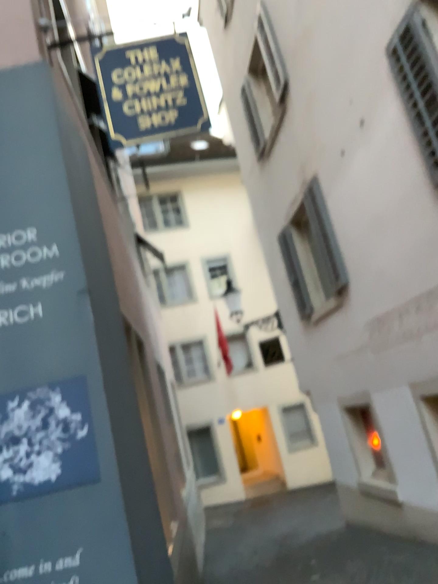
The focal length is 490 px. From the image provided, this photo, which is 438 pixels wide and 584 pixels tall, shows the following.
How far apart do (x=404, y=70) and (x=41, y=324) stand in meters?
3.57

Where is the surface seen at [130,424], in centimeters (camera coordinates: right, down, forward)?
(-50, 80, 284)

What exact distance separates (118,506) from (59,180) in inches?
69.1

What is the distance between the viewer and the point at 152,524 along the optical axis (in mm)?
2846

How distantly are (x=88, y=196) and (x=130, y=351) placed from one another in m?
1.76

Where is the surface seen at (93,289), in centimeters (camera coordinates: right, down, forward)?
(-68, 2, 270)

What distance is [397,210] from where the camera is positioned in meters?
4.78

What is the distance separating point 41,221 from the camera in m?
2.73

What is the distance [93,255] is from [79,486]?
1.29 m

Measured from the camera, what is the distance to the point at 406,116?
4.30 meters

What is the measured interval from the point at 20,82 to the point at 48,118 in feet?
1.05

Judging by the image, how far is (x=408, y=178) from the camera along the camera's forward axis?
14.8ft

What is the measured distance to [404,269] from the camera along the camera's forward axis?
4.88m

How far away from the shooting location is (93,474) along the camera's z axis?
234 centimetres

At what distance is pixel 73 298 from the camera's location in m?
2.58

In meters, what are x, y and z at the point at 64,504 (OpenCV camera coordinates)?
(-0.71, 1.01, 2.30)

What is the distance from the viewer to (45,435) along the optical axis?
93.9 inches
